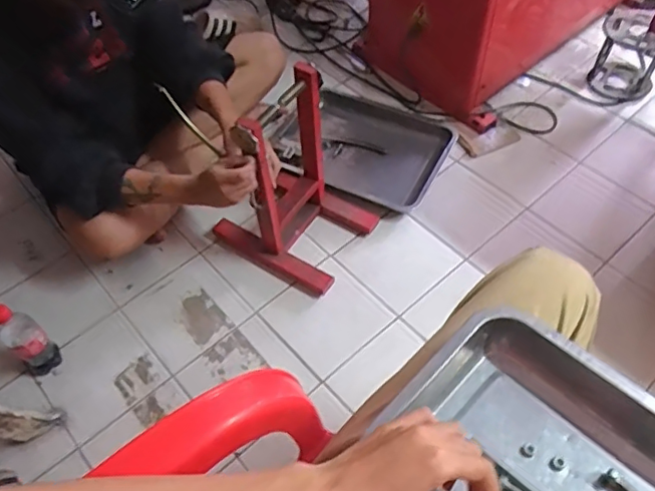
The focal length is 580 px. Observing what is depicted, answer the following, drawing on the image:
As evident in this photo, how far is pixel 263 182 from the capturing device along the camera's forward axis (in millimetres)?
1072

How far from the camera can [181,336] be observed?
118.6cm

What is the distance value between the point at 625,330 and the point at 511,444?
812mm

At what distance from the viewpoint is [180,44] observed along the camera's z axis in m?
1.378

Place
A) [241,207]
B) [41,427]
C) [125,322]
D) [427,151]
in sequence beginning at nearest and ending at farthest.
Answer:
1. [41,427]
2. [125,322]
3. [241,207]
4. [427,151]

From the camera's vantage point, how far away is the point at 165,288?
129.2 cm

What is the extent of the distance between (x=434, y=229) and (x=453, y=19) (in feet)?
1.749

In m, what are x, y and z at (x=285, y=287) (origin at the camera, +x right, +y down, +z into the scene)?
(-0.092, 0.091, 1.259)

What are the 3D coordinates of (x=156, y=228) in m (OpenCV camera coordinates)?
(-0.381, -0.037, 1.285)

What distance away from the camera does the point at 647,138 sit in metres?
1.567

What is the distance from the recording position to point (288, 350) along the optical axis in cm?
118.2

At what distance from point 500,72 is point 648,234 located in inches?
26.03

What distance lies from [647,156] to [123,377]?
138.0 centimetres

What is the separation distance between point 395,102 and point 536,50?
1.702 ft

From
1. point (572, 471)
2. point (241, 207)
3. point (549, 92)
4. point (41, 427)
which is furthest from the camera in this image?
point (549, 92)

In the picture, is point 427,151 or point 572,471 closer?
point 572,471

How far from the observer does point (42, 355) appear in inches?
44.35

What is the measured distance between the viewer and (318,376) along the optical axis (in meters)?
1.141

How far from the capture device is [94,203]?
1.125 metres

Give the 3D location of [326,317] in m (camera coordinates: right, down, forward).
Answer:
(-0.003, 0.151, 1.221)

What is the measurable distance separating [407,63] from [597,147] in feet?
1.815

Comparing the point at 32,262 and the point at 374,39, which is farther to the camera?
the point at 374,39

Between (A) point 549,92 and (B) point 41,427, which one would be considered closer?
(B) point 41,427
